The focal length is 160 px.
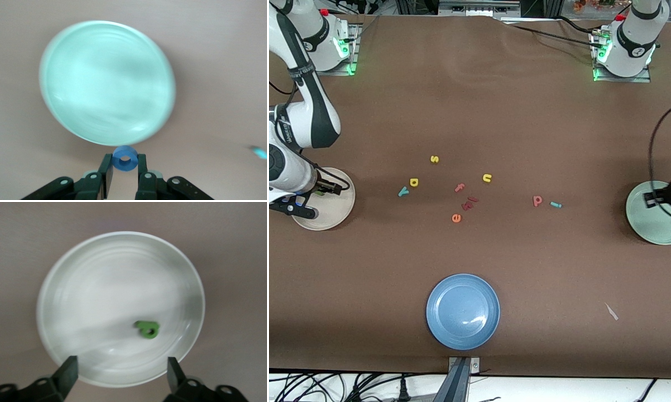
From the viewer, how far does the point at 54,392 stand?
0.328ft

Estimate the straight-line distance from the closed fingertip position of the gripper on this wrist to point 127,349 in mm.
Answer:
67

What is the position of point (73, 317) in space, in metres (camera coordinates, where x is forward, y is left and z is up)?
(0.202, 0.077, -0.019)

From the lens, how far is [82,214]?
17.5 centimetres

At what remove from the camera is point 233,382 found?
0.287 meters

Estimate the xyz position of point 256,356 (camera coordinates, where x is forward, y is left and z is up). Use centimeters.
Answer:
(27.6, -21.1, -9.3)

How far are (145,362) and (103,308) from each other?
101 millimetres

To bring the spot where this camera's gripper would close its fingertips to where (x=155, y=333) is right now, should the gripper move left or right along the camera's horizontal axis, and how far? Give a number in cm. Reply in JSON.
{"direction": "right", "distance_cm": 4.0}

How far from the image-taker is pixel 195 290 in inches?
7.94

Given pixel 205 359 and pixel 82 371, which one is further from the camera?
pixel 205 359

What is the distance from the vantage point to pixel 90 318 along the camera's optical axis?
20.8 centimetres

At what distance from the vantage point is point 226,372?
0.278 metres

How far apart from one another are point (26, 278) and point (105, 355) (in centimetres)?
13.8

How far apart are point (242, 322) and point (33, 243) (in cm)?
30.6

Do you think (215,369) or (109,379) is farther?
(215,369)

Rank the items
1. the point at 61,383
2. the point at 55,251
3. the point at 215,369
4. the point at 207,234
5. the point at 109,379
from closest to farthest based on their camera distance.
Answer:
the point at 61,383 → the point at 55,251 → the point at 207,234 → the point at 109,379 → the point at 215,369

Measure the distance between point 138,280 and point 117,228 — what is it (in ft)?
0.210

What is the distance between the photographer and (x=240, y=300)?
0.239 meters

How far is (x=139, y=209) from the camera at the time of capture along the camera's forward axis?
0.183 meters

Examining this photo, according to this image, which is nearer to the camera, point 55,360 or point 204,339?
point 55,360

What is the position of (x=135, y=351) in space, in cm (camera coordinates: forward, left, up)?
(23.3, -0.2, -7.1)

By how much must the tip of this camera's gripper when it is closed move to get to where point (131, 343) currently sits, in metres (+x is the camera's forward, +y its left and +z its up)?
(0.065, -0.006, 0.002)

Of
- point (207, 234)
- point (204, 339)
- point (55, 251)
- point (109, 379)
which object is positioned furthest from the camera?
point (204, 339)

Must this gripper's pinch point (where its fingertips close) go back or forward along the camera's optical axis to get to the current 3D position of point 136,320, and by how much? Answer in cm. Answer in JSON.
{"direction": "forward", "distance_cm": 5.5}

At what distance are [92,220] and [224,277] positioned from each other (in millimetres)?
187

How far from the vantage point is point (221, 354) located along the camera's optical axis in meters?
0.264

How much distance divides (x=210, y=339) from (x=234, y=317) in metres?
0.050
